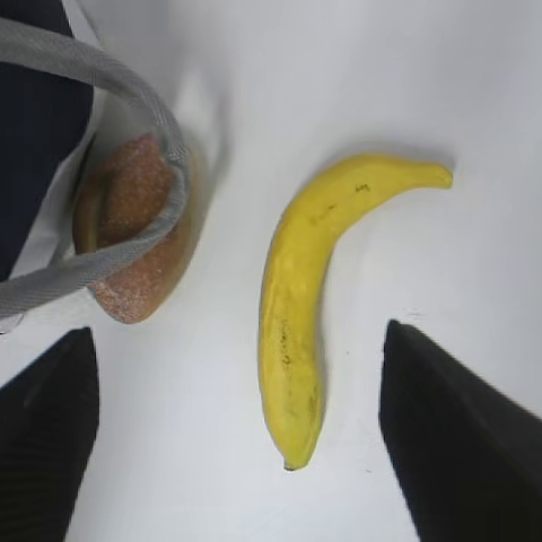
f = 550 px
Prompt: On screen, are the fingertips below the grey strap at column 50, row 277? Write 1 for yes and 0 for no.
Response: 1.

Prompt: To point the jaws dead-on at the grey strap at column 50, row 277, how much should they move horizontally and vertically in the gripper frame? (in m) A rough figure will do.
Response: Left: 0.08 metres, then down: 0.04 metres.

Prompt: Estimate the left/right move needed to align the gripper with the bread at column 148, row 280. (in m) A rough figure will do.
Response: Left: 0.05 metres.

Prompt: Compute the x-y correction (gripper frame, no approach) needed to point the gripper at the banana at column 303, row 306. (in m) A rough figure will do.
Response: Right: 0.04 metres, then down: 0.09 metres.

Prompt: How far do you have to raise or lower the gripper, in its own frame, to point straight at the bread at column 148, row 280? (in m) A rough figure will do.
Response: Down: 0.08 metres.

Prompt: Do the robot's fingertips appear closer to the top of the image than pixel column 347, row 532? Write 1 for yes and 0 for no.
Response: 1.

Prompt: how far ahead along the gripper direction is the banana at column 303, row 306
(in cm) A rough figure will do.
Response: 18 centimetres.

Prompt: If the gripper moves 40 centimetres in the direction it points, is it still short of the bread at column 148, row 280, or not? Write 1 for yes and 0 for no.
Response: 0

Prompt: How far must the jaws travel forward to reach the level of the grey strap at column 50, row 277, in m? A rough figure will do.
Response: 0.13 metres.

